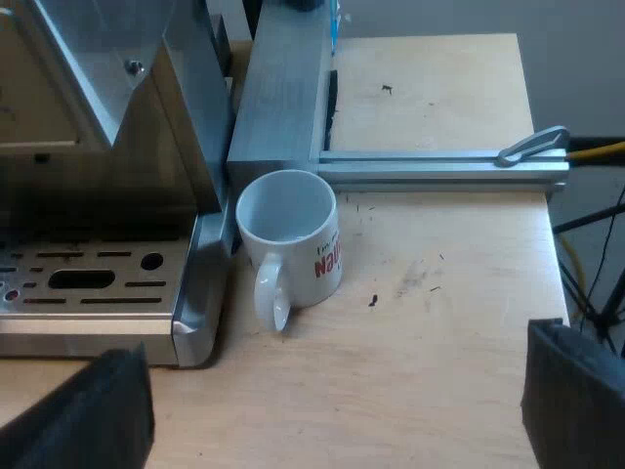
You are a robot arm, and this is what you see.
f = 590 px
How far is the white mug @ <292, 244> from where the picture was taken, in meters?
0.460 meters

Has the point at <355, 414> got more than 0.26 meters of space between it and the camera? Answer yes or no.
Yes

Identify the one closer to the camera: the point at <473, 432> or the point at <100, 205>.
The point at <473, 432>

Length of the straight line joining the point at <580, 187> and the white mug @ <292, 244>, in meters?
1.469 meters

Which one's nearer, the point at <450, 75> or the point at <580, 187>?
The point at <450, 75>

